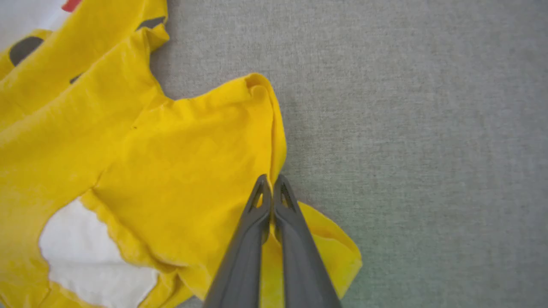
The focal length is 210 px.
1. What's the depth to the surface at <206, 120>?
11.2 cm
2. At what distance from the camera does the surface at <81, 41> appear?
12.5 cm
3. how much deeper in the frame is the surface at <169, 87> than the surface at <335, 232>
2.5 cm
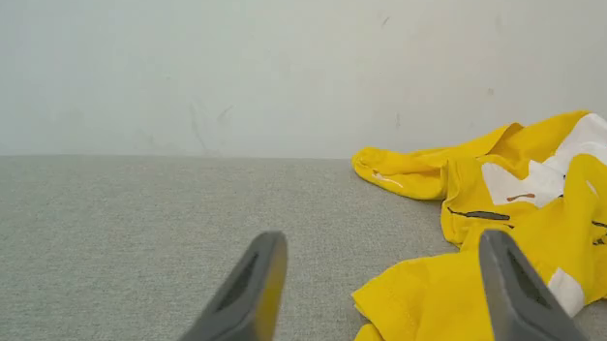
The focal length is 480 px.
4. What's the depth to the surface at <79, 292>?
30.6 cm
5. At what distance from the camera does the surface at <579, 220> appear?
27.0 cm
